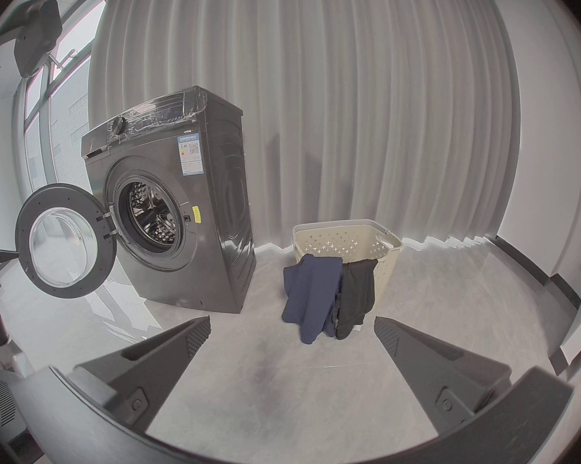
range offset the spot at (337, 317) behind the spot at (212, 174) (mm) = 72
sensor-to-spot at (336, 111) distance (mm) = 810
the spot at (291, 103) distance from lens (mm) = 806
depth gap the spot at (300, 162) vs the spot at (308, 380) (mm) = 523
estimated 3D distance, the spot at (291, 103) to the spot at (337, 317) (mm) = 1018
